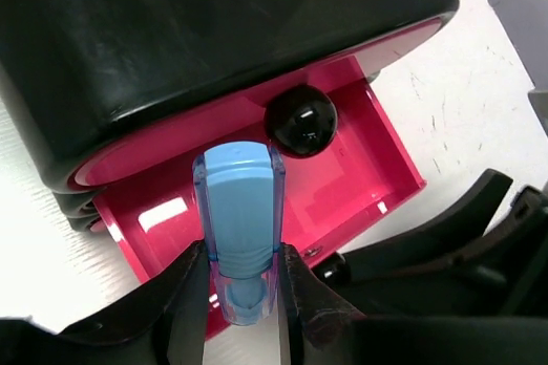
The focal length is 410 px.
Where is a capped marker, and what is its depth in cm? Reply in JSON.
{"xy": [238, 202], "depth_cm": 12.1}
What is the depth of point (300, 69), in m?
0.146
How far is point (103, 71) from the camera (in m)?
0.119
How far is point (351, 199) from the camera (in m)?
0.268
